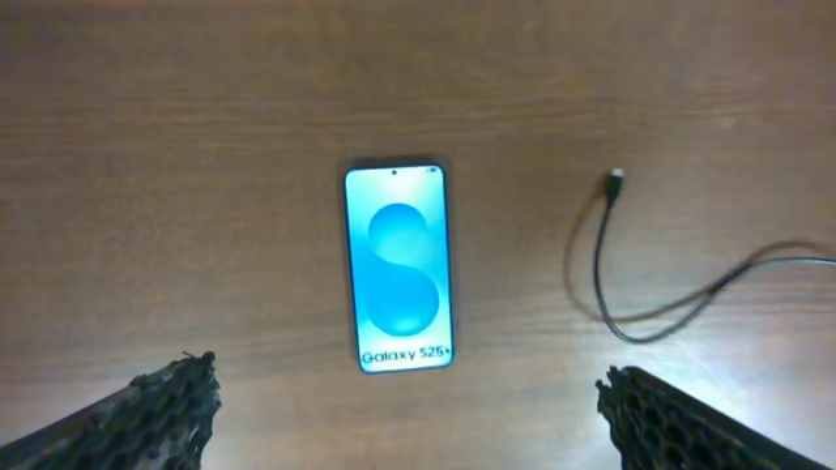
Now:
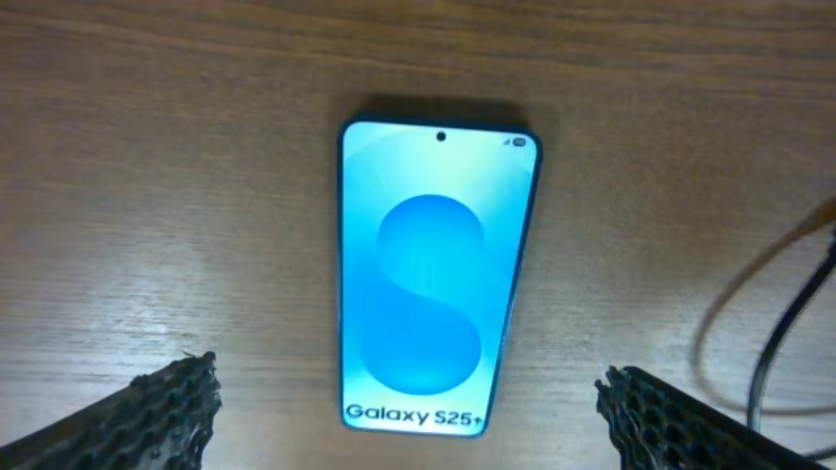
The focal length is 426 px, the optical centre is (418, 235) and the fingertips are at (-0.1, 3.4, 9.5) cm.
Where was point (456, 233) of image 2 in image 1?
[411, 223]
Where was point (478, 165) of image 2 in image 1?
[416, 184]
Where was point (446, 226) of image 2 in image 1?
[405, 220]
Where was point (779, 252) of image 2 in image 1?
[587, 214]
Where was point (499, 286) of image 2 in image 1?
[440, 252]
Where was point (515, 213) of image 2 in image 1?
[439, 208]
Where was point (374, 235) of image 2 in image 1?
[367, 231]
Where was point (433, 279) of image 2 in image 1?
[403, 253]
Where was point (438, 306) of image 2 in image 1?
[408, 270]
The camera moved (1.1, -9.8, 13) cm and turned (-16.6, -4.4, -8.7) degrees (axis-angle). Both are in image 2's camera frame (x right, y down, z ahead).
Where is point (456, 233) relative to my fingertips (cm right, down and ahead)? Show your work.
In image 1: (411, 223)
Lens distortion: small
With the camera's turn undone = (411, 223) rotated by (16.6, 4.4, 8.7) degrees = (456, 97)
Parallax in y = 97 - 233 = -136 px
Pixels from centre = 97 - 235 = -138 px
Depth = (focal length · move down - pixels from centre · move ahead) / parallax = (426 · (-9.8) - (-138) · 13) / (-136) = (-4174.8 - (-1794)) / (-136) = -2380.8 / (-136) = 17.5 cm
Right of the camera = (x - centre x) · depth / focal length = (456 - 418) · 17.5 / 426 = 1.6 cm
Down from the camera = (y - centre y) · depth / focal length = (233 - 235) · 17.5 / 426 = -0.1 cm
From the fingertips = (right, down, depth) - fingertips = (1.6, -0.1, 17.5) - (-0.1, 3.4, 9.5) = (1.7, -3.5, 8.0) cm
Between the fingers? no
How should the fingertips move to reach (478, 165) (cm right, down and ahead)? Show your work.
In image 1: (416, 184)
Lens distortion: small
With the camera's turn undone = (416, 184) rotated by (16.6, 4.4, 8.7) degrees = (468, 53)
Parallax in y = 53 - 165 = -112 px
Pixels from centre = 53 - 235 = -182 px
Depth = (focal length · move down - pixels from centre · move ahead) / parallax = (426 · (-9.8) - (-182) · 13) / (-112) = (-4174.8 - (-2366)) / (-112) = -1808.8 / (-112) = 16.1 cm
Right of the camera = (x - centre x) · depth / focal length = (478 - 418) · 16.1 / 426 = 2.3 cm
Down from the camera = (y - centre y) · depth / focal length = (165 - 235) · 16.1 / 426 = -2.6 cm
From the fingertips = (right, down, depth) - fingertips = (2.3, -2.6, 16.1) - (-0.1, 3.4, 9.5) = (2.4, -6.0, 6.6) cm
Between the fingers? no
